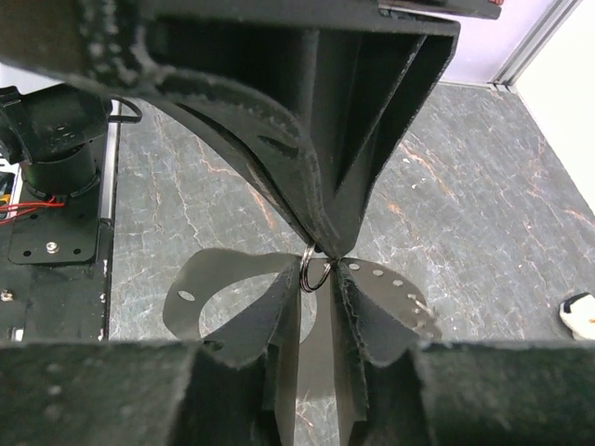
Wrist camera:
Question: How far off is point (x=447, y=22) from whoever took this picture?
a: 21 mm
b: 44 mm
c: 10 mm
d: 93 mm
Answer: d

Question: How distant is point (x=447, y=22) from point (x=293, y=213)?
a: 298 mm
b: 105 mm
c: 177 mm
d: 63 mm
Answer: d

Question: Please compare point (x=378, y=328) and point (x=72, y=173) and say which is nearer to the camera.
a: point (x=72, y=173)
b: point (x=378, y=328)
Answer: b

Question: How far is point (x=521, y=160) from where the picture was taken?
a: 929 mm
b: 1325 mm
c: 456 mm
d: 651 mm
Answer: d

Question: Based on this photo, what's the distance between point (x=231, y=153) and point (x=72, y=173)?
a: 355 mm
b: 228 mm
Answer: a

Question: Check whether the distance from the camera to point (x=366, y=96) is below 200 mm.
a: No
b: Yes
Answer: b

Question: how far away is point (x=231, y=153) from the camera in this shot
a: 95 mm
b: 32 mm
c: 55 mm
d: 166 mm
Answer: a

Question: Estimate depth: point (x=293, y=213).
a: 56 mm
b: 117 mm
c: 27 mm
Answer: b

